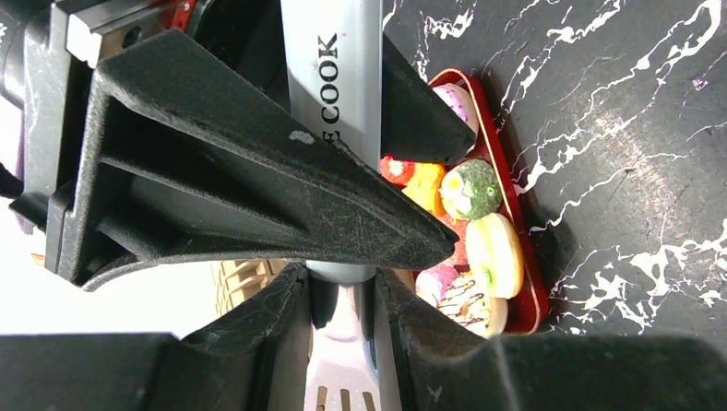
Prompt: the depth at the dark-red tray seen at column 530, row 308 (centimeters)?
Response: 33.4

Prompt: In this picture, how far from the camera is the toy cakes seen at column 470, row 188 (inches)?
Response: 13.5

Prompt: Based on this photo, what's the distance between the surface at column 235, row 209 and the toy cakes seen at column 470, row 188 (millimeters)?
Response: 278

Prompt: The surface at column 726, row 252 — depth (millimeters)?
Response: 221

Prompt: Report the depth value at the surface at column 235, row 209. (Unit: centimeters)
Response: 9.2

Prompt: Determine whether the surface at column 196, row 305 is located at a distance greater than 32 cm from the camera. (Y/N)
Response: Y.

